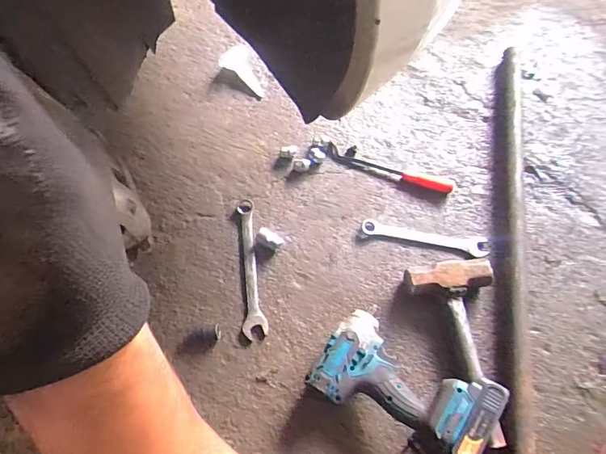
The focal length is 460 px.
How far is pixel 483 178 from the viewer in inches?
31.82

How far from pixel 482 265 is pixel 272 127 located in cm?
42.9

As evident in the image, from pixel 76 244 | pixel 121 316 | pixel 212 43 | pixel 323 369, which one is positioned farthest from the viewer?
pixel 212 43

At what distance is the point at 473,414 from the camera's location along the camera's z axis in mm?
570

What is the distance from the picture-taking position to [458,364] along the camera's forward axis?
2.167 feet

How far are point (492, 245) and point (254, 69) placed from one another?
536 millimetres

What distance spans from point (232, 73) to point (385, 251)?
445 mm

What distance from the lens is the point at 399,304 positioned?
715mm

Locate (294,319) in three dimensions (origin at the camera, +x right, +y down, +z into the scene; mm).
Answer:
(-13, 141, 709)

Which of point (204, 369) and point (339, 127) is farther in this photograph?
point (339, 127)

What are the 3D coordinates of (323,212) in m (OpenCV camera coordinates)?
(0.035, -0.025, 0.782)

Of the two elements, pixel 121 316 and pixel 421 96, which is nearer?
pixel 121 316

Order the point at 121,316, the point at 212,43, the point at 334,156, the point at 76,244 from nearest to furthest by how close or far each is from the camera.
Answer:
the point at 76,244
the point at 121,316
the point at 334,156
the point at 212,43

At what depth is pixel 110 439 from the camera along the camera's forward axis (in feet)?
0.624

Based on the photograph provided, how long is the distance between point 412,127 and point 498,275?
0.299 metres

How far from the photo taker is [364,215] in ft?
2.531

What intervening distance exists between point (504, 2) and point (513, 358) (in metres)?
0.715

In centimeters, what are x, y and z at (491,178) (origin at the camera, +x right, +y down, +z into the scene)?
(32.7, -8.3, 80.4)

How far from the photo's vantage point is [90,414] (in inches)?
7.13

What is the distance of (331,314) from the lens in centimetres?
71.3

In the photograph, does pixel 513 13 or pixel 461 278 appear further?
pixel 513 13

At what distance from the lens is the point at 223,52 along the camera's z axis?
902 mm

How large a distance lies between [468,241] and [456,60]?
379mm
